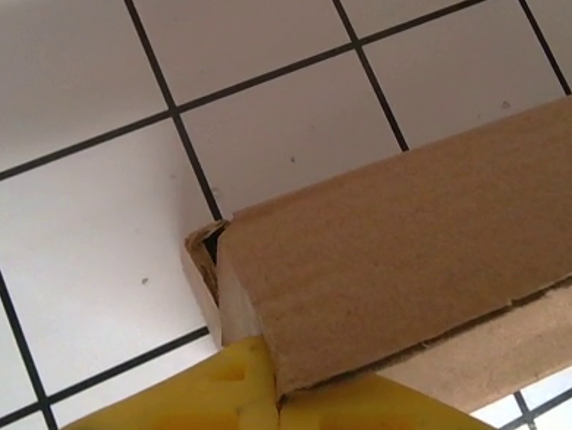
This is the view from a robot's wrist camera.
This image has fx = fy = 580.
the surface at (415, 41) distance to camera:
30 cm
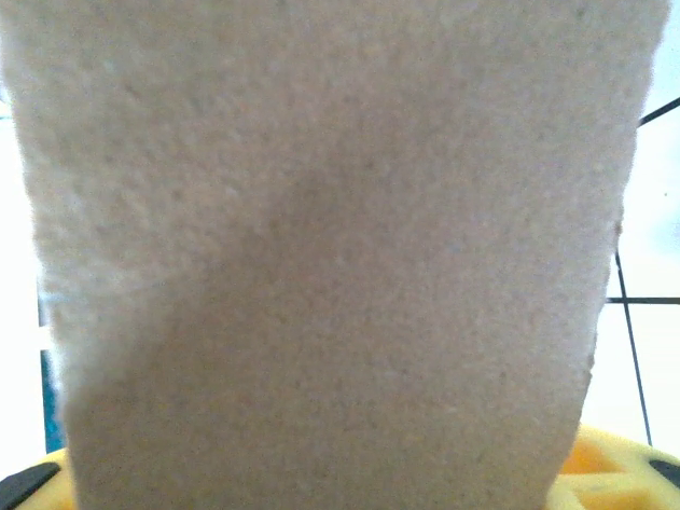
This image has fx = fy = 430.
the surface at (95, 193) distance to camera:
5 cm
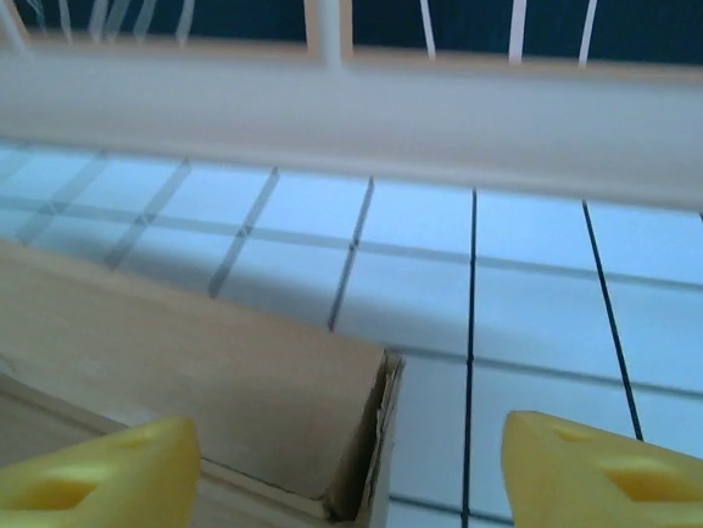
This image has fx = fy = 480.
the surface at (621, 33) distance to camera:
39 cm
